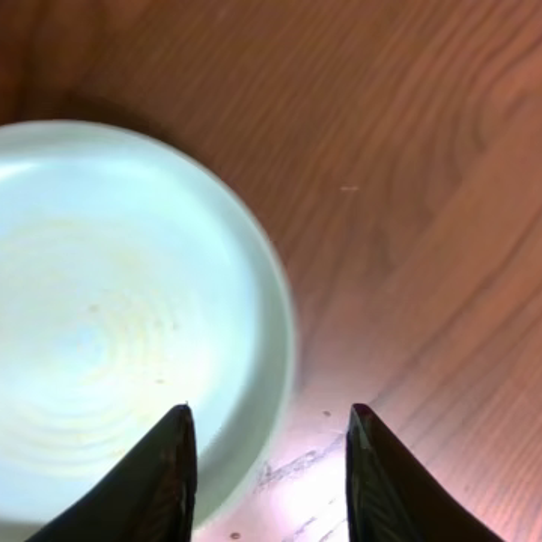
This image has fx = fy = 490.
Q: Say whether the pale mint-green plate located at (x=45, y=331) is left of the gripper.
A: Yes.
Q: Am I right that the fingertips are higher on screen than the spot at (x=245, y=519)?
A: Yes.
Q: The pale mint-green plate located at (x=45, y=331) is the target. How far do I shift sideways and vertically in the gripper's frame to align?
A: Left: 101 mm; down: 48 mm.
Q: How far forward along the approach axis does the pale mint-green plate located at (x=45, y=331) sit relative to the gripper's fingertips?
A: 119 mm.
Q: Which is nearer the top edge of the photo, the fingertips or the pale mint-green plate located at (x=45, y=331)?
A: The pale mint-green plate located at (x=45, y=331).
